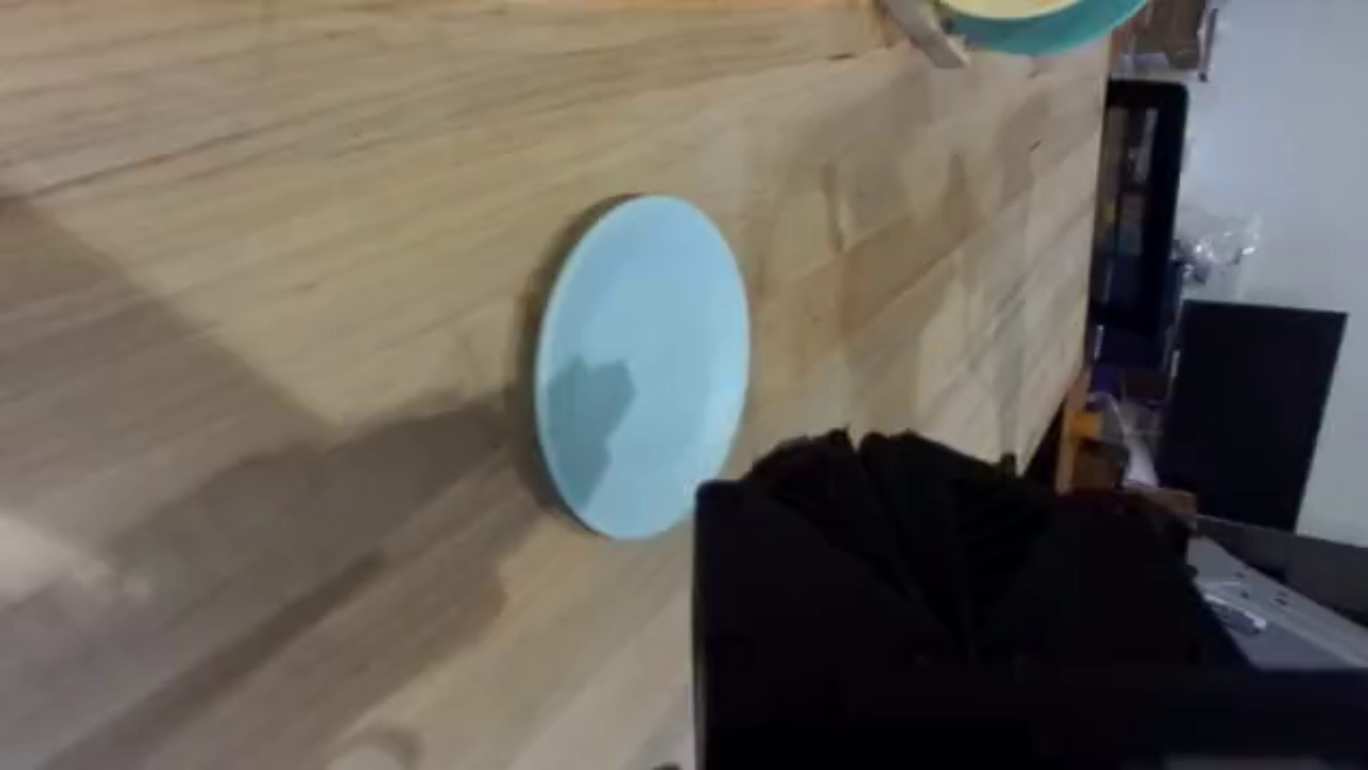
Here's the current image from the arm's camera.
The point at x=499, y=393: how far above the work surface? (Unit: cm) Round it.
0

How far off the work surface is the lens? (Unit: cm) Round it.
16

